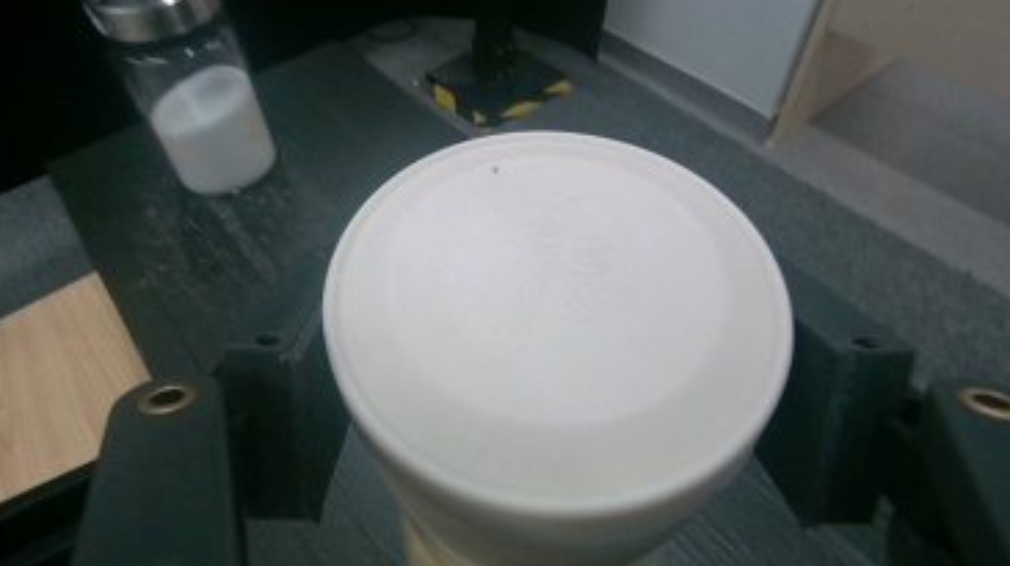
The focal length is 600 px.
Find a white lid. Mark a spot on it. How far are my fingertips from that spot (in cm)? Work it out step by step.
Where the fingertips would meet: at (529, 274), depth: about 11.2 cm
White lid: at (556, 310), depth: about 7.9 cm
Forward = object depth - fingertip depth = 7.9 - 11.2 = -3.3 cm
Right of the fingertips: about 0.1 cm
Down from the fingertips: about 0.3 cm
Total distance = sqrt(forward^2 + right^2 + down^2) = sqrt((-3.3)^2 + 0.1^2 + 0.3^2) = 3.3 cm
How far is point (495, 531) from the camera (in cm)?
6.7
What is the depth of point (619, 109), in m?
1.773
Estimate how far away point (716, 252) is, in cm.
8.3
